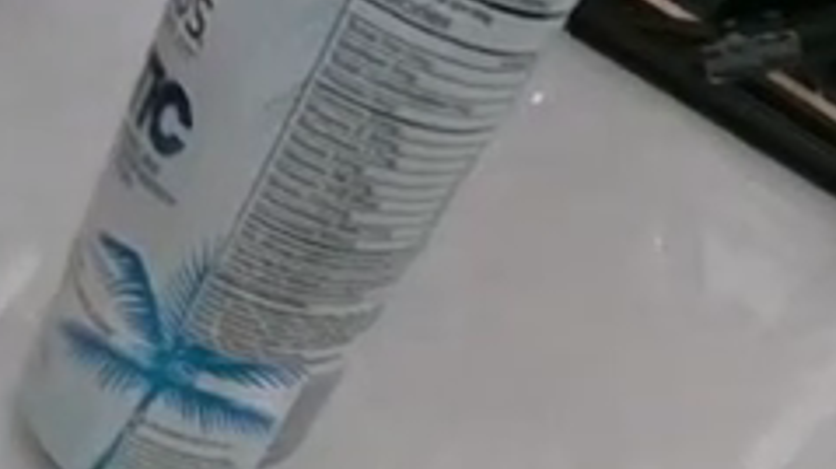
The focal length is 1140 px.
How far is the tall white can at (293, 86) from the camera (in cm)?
17.1
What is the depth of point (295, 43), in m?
0.157
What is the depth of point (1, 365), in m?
0.235
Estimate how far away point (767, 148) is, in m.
0.592
